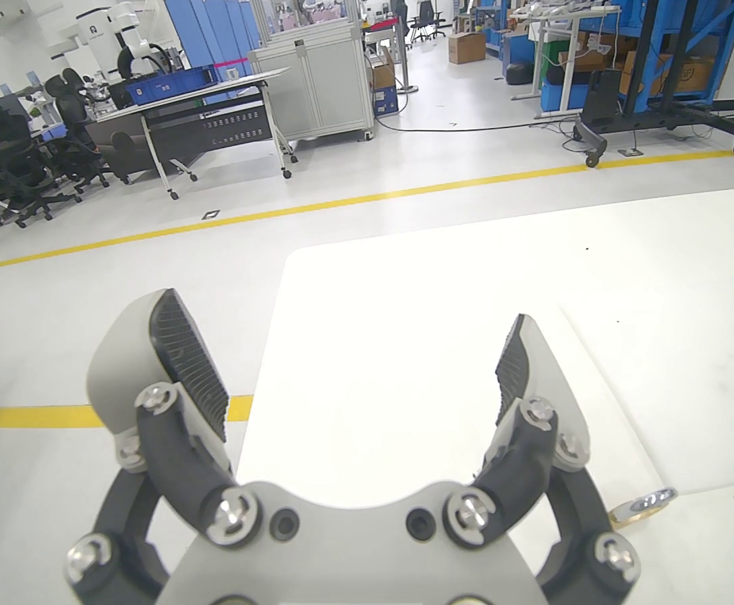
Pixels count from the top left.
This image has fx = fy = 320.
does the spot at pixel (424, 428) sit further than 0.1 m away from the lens yes
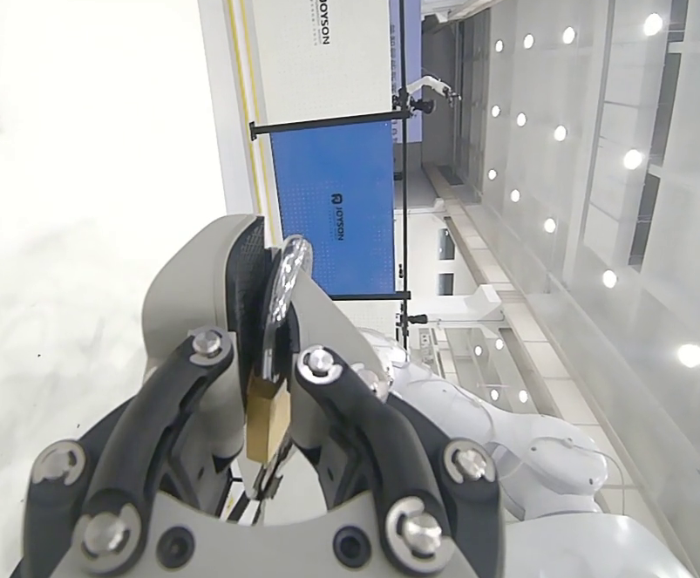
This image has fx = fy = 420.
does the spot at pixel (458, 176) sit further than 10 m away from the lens no
